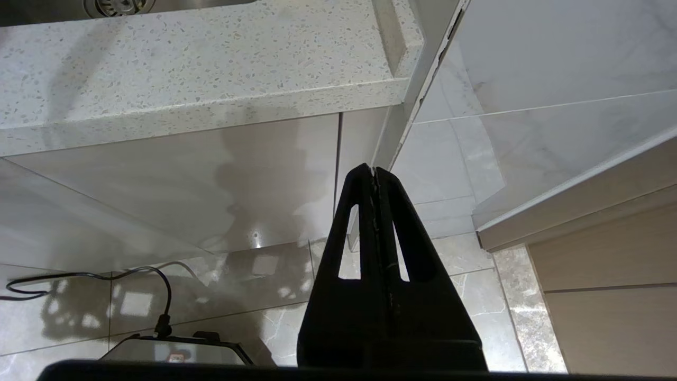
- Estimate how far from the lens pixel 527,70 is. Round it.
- 28cm
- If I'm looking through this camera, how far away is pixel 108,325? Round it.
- 100cm
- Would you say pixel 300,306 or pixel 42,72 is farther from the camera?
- pixel 300,306
